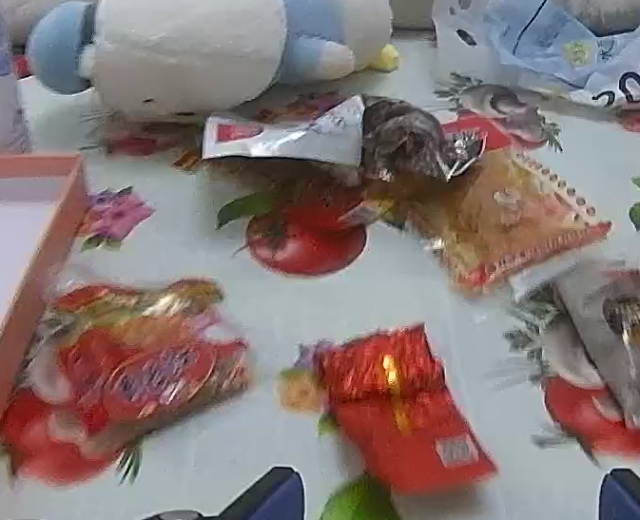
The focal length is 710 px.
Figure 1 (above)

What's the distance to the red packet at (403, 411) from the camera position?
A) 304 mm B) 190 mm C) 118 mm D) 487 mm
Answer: A
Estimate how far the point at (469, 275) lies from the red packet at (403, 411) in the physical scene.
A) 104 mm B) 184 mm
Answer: A
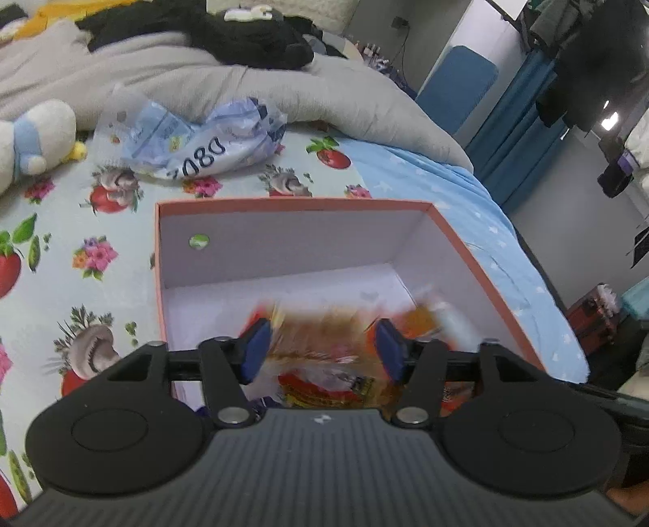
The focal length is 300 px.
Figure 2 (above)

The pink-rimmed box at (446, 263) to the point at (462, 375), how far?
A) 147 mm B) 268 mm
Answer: B
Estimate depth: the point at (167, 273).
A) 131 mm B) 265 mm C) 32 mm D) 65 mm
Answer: B
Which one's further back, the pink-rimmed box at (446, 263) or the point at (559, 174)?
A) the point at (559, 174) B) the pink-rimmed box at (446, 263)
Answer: A
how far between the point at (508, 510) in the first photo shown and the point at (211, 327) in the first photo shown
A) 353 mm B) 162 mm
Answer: B
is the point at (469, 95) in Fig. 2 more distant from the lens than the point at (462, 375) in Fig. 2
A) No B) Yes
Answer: B
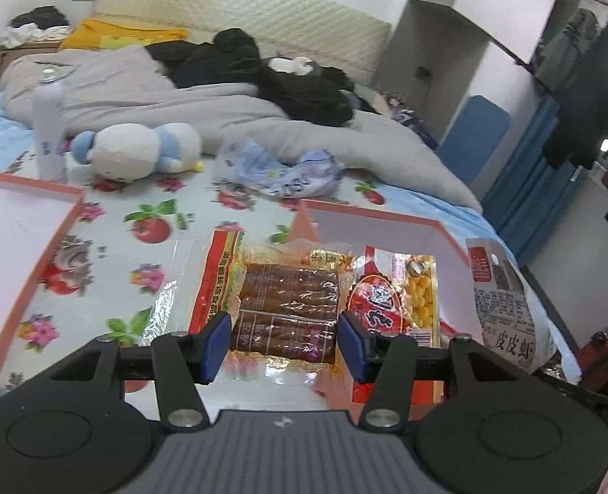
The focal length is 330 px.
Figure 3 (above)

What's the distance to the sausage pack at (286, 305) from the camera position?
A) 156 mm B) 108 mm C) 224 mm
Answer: A
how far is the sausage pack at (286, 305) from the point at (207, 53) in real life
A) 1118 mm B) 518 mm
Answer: A
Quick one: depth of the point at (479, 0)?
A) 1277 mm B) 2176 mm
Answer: A
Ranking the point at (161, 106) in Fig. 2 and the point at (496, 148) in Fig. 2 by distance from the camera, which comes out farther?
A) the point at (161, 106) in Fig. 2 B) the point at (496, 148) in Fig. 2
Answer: B
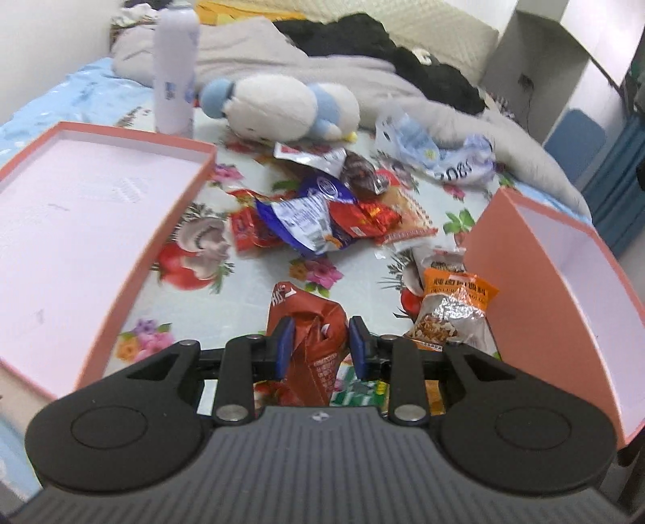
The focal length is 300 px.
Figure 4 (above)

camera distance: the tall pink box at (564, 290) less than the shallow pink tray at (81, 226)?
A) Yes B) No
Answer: A
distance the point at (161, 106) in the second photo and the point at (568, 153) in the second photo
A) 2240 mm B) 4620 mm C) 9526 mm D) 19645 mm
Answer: A
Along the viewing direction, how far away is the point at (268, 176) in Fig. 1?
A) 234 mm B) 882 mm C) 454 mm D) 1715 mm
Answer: C
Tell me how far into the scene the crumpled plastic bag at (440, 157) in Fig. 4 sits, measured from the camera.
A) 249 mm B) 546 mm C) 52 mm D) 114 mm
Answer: B
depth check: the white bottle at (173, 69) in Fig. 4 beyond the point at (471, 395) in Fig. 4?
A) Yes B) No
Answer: A
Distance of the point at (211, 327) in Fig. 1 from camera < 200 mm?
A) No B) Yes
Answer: A
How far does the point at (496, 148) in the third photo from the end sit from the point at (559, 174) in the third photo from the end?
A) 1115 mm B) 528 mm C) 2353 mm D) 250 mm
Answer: B
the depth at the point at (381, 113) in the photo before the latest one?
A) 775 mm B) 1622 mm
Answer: B
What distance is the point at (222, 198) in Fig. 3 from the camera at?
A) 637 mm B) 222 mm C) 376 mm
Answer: A
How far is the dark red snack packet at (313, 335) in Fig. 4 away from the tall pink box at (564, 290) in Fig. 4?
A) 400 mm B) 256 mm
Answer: B
